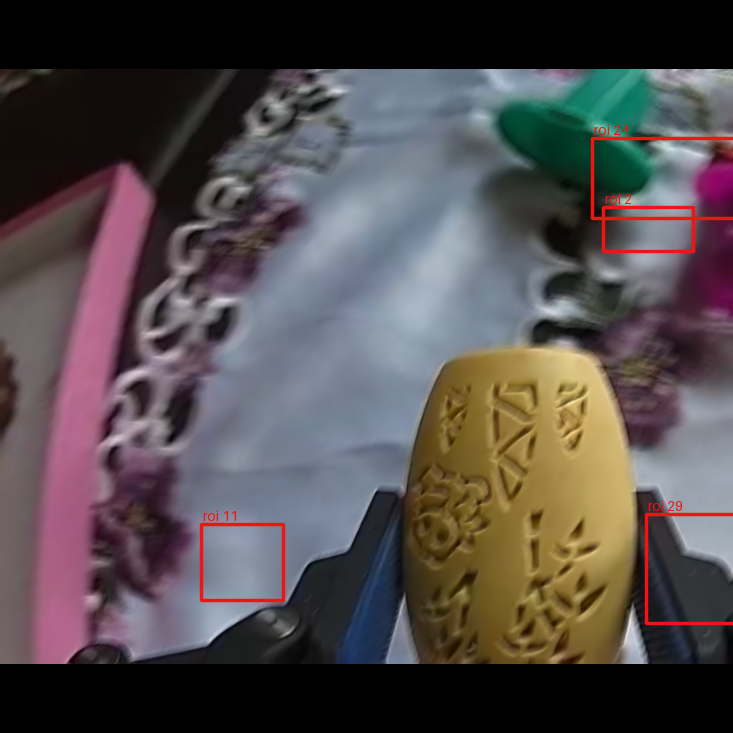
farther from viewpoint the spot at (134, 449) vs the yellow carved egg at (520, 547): the spot at (134, 449)
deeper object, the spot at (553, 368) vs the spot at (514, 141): the spot at (514, 141)
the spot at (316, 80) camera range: 34.3 cm
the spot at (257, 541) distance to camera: 20.7 cm
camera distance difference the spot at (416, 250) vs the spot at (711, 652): 18.6 cm
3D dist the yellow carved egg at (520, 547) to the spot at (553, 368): 3.2 cm
